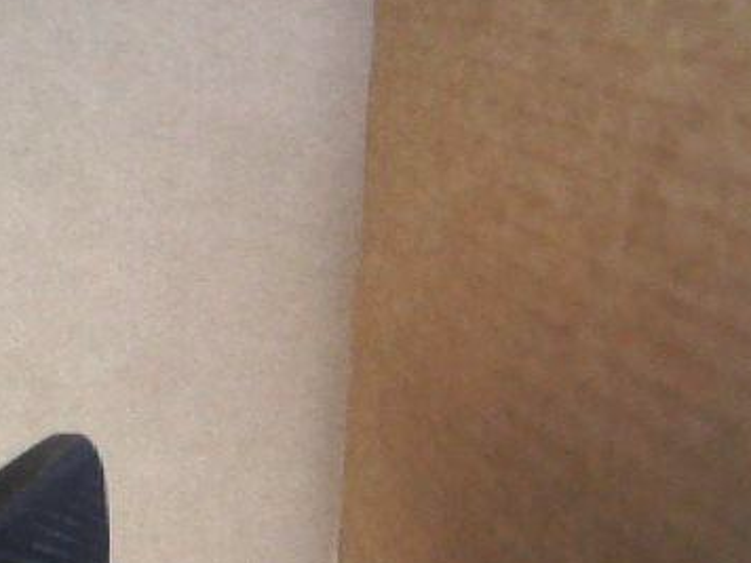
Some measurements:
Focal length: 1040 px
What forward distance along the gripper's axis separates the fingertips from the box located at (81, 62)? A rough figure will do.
4 in

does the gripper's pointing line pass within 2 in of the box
no

